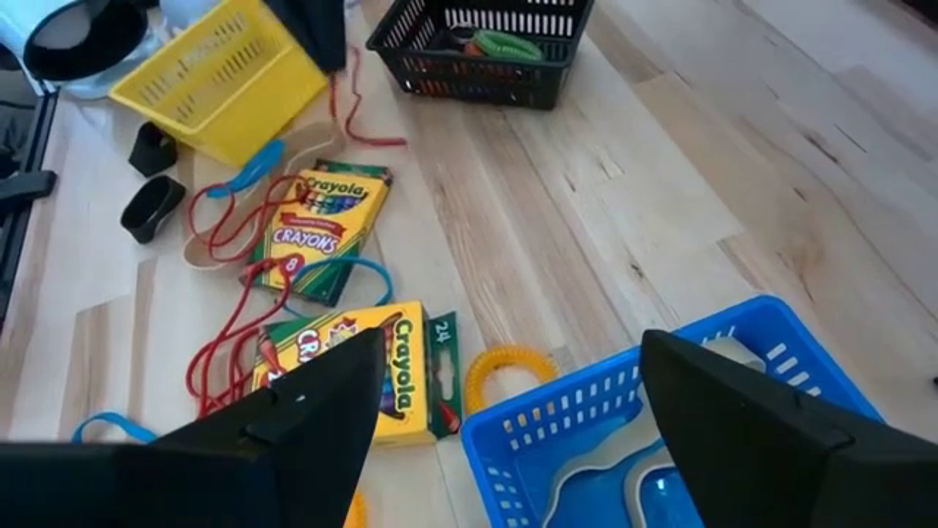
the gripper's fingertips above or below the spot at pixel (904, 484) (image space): above
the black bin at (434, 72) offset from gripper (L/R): 1.5 inches left
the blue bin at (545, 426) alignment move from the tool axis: 1.0 inches right, 3.8 inches down
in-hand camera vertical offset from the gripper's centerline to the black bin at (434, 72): 2.7 inches up
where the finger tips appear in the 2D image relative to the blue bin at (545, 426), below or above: above
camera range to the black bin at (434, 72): 14.8 inches
